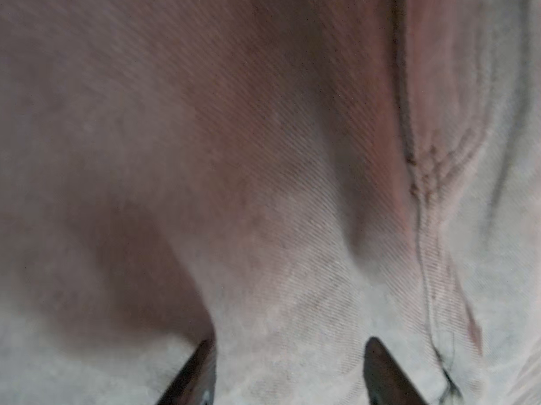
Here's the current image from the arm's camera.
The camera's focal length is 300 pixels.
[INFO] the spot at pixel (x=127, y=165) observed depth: 6.8 centimetres
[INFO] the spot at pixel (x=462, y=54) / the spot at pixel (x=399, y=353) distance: 12.5 centimetres
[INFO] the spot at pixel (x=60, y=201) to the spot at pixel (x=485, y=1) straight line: 11.6 centimetres
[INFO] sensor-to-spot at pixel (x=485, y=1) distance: 7.5 centimetres
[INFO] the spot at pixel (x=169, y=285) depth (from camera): 8.8 centimetres
